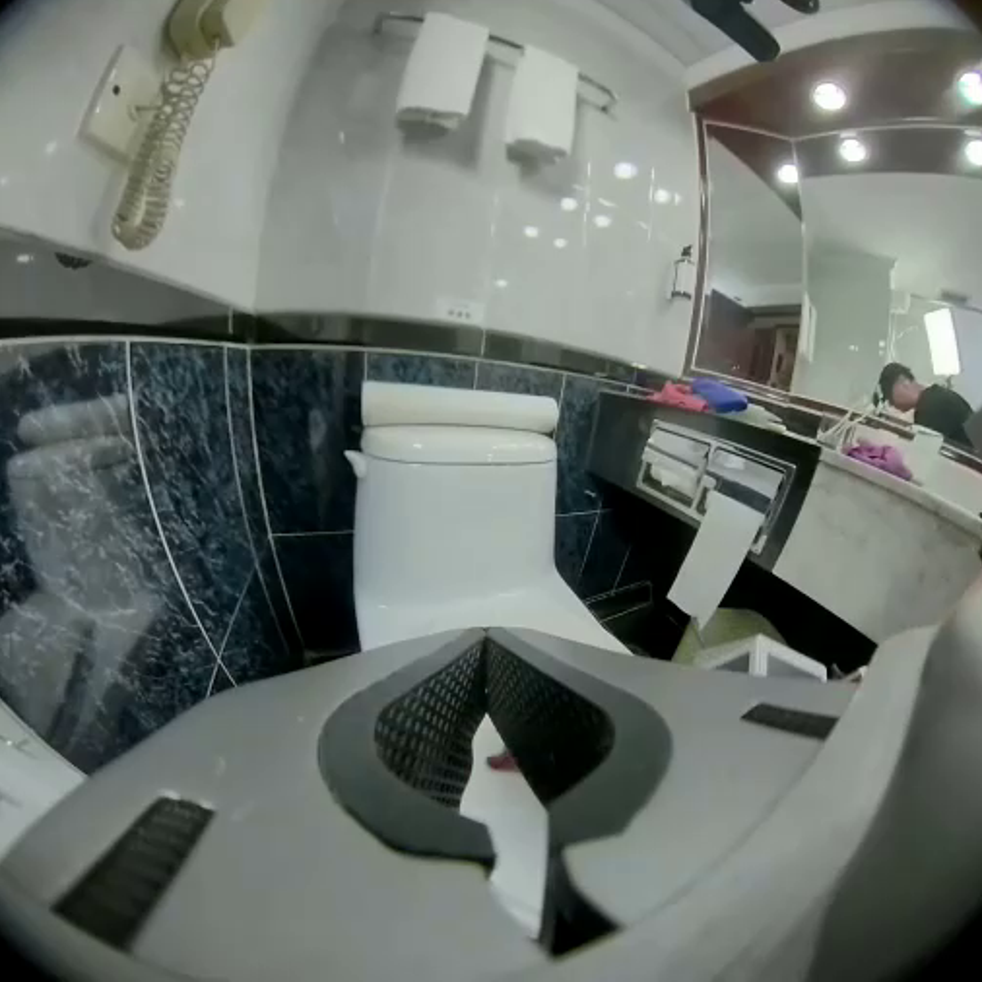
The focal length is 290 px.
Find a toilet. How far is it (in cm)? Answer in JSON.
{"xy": [455, 532], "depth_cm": 49.2}
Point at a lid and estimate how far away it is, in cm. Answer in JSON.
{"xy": [416, 445], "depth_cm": 44.5}
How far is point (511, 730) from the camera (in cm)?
8.5
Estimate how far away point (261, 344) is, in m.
0.439
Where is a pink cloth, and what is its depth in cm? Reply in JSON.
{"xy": [674, 392], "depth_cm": 69.2}
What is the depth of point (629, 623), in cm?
100.1
